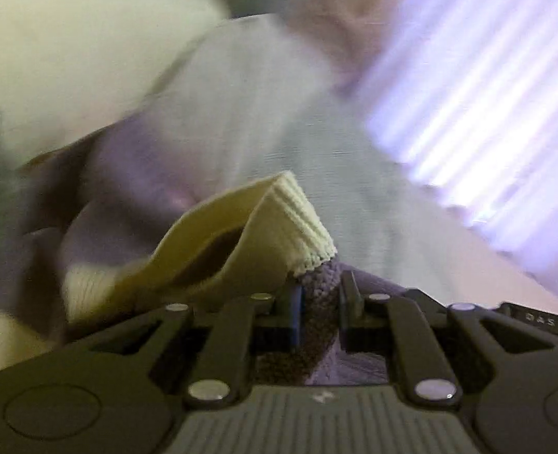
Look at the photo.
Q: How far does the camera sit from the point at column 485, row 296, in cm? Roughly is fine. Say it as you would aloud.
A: Ninety-five centimetres
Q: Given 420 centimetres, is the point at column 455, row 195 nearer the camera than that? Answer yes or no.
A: Yes
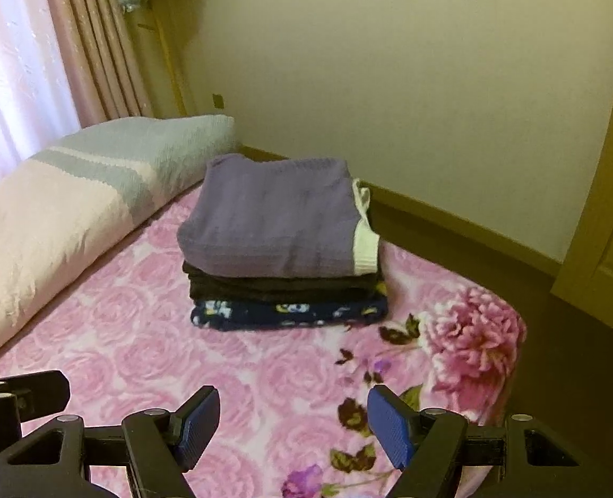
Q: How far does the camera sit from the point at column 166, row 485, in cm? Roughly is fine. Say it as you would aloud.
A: Six centimetres
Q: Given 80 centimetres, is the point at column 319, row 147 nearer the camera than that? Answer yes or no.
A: No
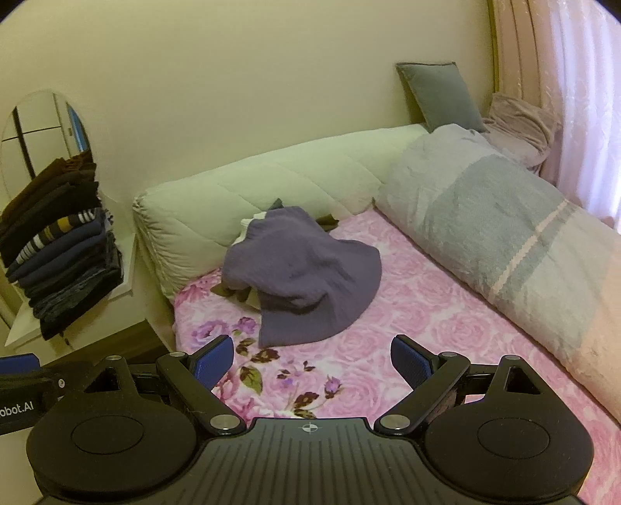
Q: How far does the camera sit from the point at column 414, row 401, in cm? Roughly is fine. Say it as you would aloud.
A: Seven centimetres
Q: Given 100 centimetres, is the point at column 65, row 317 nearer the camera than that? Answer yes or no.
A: Yes
